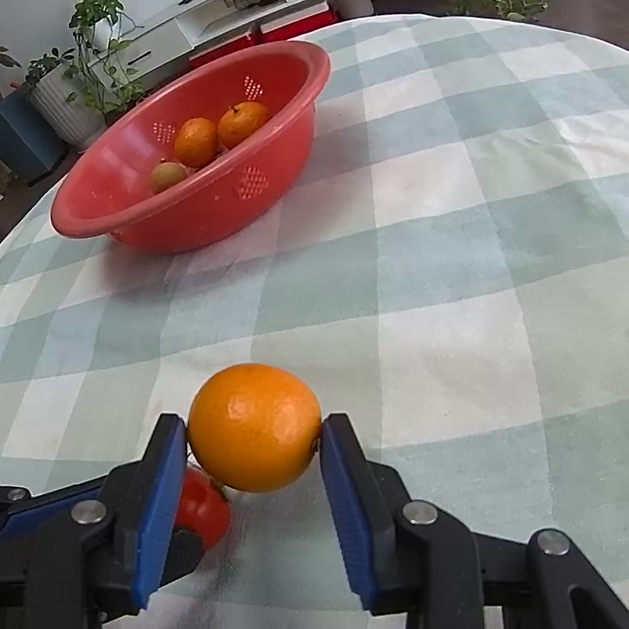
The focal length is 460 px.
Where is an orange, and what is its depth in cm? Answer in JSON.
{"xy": [254, 428], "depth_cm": 11.3}
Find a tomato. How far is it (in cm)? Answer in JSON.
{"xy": [206, 514], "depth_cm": 13.4}
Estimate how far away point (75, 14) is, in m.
1.782
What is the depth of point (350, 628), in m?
0.108
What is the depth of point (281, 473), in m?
0.116
